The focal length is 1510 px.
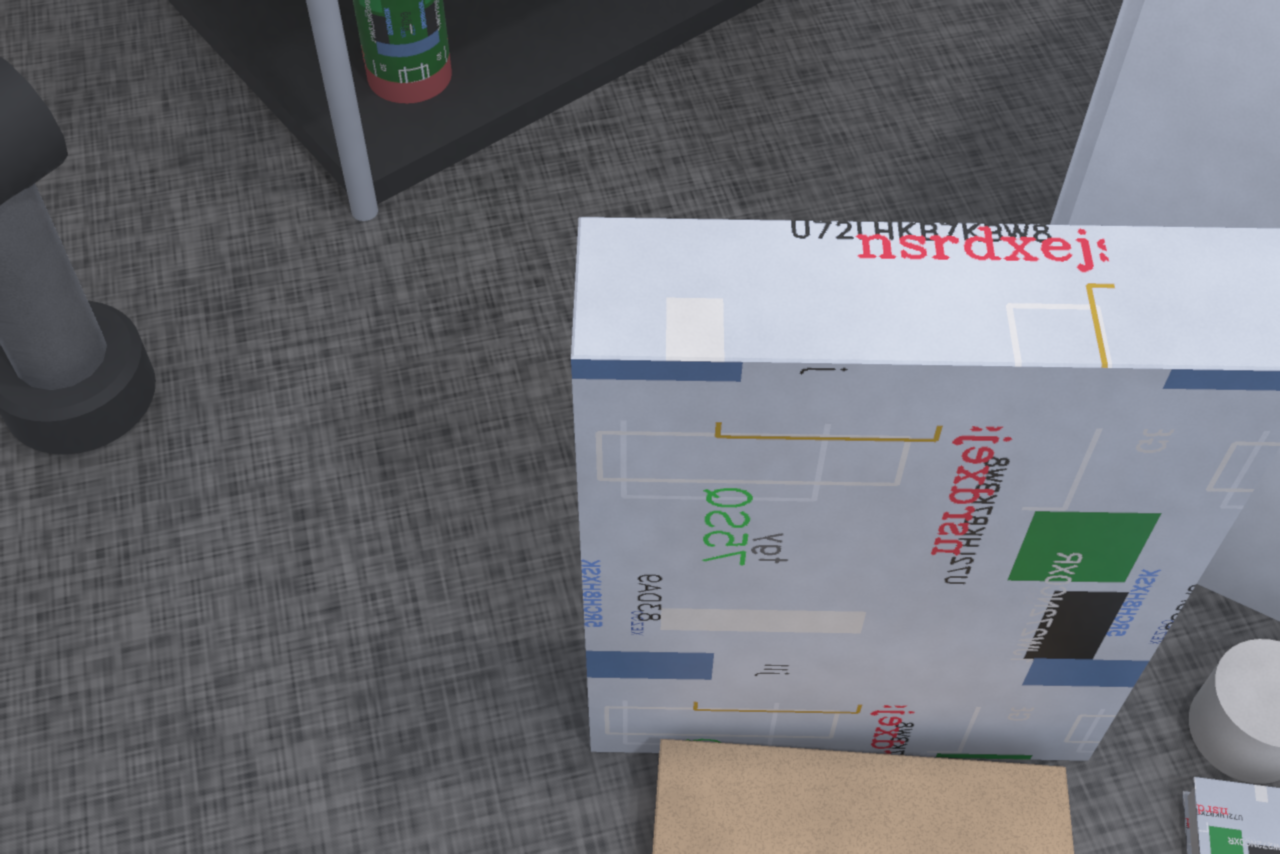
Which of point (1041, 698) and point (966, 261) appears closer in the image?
point (966, 261)

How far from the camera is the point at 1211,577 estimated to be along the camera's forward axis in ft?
2.243

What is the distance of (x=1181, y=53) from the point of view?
1.635 feet

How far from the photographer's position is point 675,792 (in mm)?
602

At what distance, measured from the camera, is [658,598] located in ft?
1.749

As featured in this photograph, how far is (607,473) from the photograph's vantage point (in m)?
0.469

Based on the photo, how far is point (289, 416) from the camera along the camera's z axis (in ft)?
2.443

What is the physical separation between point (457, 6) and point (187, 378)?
0.292m

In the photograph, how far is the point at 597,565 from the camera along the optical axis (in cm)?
51.5

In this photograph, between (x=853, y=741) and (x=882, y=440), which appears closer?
(x=882, y=440)

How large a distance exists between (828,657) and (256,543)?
28.5cm

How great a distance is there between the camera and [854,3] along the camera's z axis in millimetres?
930

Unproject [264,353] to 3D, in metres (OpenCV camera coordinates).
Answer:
(-0.191, -0.037, 0.768)

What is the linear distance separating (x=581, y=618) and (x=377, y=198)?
282 mm

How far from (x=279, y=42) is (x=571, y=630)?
0.416 m

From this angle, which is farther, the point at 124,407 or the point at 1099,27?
the point at 1099,27

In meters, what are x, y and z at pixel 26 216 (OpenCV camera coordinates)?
(-0.257, -0.088, 0.633)
